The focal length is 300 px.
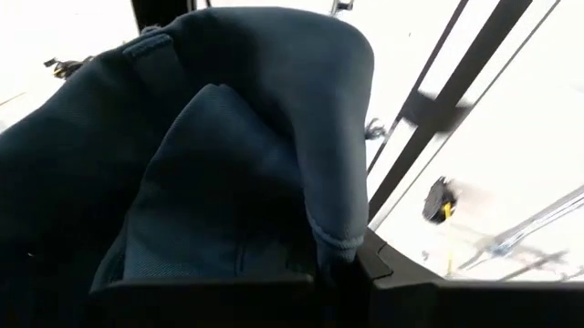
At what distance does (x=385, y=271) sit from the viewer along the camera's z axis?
6.1cm

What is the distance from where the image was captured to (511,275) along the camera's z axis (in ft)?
8.927

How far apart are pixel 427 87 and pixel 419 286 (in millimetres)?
1047

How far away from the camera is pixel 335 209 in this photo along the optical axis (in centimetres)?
8.3

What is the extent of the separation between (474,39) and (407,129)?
362mm

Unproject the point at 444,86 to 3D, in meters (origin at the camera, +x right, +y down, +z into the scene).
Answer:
(0.485, -0.256, 0.941)

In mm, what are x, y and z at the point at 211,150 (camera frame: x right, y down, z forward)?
(-30, -6, 109)

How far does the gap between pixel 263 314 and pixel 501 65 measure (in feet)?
3.527

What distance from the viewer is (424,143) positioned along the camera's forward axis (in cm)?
111.2

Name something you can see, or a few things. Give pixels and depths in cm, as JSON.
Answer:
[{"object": "teal garment", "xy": [333, 231], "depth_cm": 8.4}]

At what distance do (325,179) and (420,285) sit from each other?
46 millimetres

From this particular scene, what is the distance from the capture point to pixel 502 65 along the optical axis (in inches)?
33.81

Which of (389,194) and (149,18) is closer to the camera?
(149,18)

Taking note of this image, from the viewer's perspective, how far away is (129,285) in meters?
0.035

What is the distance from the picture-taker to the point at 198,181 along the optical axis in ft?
0.360

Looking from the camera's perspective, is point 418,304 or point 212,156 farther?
point 212,156

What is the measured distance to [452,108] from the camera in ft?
3.237

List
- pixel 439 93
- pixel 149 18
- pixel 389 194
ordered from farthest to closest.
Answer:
pixel 389 194, pixel 439 93, pixel 149 18
